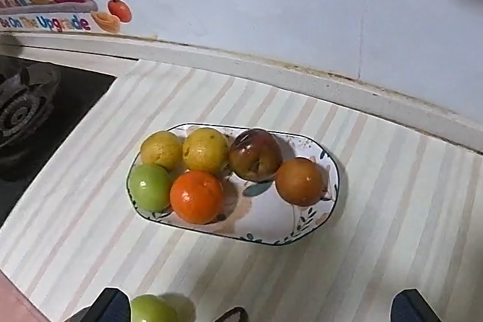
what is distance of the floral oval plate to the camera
0.436 m.
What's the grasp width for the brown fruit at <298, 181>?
0.054 m.
